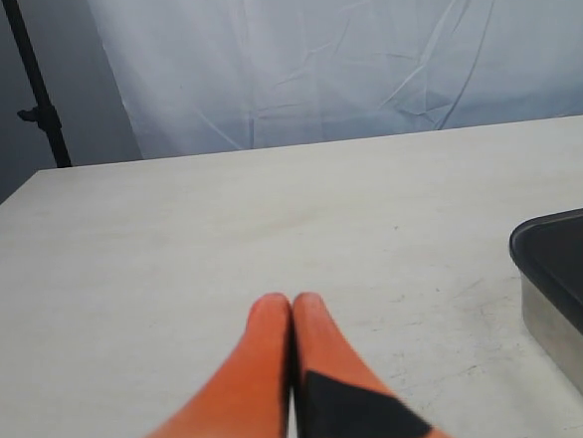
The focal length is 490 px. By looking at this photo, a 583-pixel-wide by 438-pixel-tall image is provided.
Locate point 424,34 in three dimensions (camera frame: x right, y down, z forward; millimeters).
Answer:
(180, -251, 664)

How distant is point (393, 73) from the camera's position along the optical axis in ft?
2.277

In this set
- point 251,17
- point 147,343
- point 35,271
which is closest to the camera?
point 147,343

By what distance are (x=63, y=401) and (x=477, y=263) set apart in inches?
13.50

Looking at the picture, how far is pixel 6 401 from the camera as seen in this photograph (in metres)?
0.358

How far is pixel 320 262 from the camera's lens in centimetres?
45.2

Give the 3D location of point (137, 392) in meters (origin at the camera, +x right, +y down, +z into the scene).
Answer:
(-0.109, 0.122, 0.351)

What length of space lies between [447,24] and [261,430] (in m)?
0.690

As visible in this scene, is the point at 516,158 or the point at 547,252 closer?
the point at 547,252

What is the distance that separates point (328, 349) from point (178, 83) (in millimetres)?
696

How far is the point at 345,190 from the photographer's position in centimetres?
56.1

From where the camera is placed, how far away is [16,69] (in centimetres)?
82.5

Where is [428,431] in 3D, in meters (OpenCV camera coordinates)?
(0.018, 0.028, 0.066)

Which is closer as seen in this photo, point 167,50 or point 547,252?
point 547,252

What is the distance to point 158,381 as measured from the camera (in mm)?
357

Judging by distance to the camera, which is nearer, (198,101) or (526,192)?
(526,192)

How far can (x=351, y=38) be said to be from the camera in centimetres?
67.0

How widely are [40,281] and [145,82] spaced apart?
0.363 meters

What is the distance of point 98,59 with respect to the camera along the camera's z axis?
28.03 inches

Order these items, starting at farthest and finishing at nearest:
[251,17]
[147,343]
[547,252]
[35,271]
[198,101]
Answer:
[198,101] > [251,17] > [35,271] > [147,343] > [547,252]

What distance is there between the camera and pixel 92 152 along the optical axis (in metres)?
0.802

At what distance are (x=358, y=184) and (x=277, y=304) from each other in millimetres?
471

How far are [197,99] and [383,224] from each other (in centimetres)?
38.6
